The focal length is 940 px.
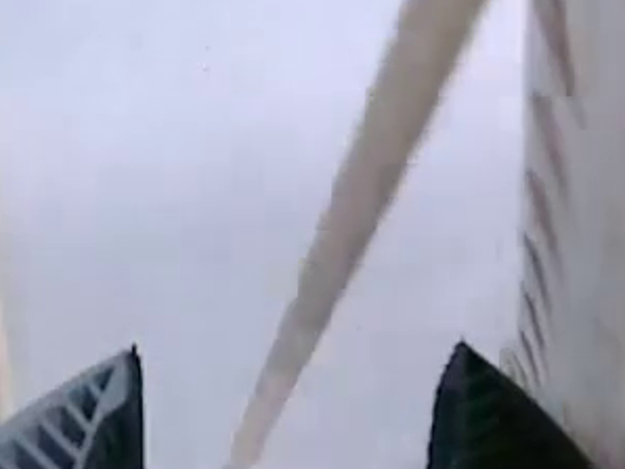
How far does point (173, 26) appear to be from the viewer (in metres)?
0.265

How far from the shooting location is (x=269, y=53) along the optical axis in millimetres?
255

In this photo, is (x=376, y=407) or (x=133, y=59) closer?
(x=376, y=407)

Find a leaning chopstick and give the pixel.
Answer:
[405,114]

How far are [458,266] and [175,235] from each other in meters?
0.068

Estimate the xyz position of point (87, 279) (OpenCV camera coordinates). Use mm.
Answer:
(-55, 11, 230)

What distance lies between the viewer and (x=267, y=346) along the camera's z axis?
0.215m

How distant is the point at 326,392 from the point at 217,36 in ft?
0.353

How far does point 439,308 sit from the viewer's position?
213 mm

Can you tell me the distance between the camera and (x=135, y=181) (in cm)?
24.2

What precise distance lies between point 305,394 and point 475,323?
40 millimetres

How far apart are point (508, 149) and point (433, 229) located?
27 millimetres

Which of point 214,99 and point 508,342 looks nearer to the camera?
point 508,342

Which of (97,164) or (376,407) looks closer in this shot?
(376,407)

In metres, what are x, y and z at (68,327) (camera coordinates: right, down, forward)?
(-0.059, 0.023, 0.224)

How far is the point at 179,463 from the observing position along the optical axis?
20.5cm

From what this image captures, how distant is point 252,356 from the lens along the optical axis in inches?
8.43

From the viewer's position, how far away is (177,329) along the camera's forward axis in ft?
0.721
